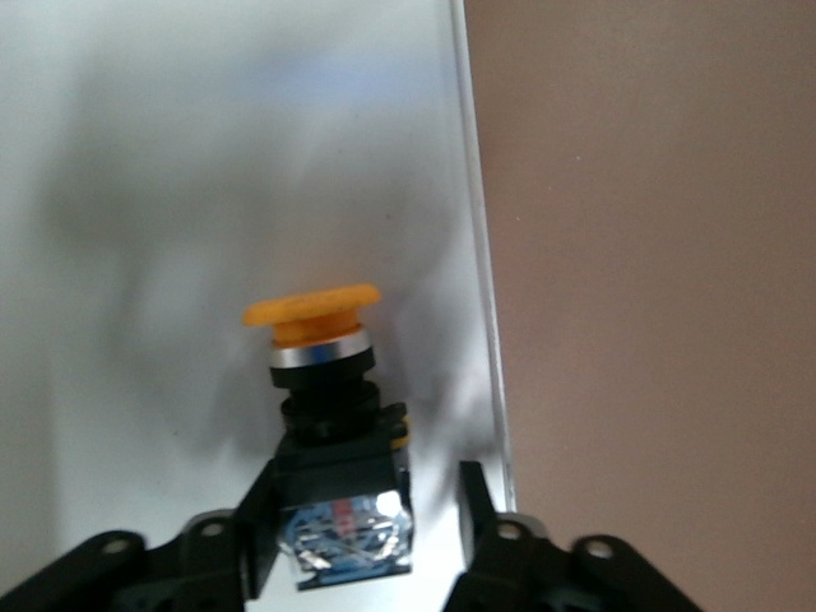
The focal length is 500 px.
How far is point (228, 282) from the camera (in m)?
0.164
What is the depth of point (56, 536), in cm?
16.1
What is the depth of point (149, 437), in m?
0.168
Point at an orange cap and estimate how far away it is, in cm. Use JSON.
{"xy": [304, 319], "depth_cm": 14.3}
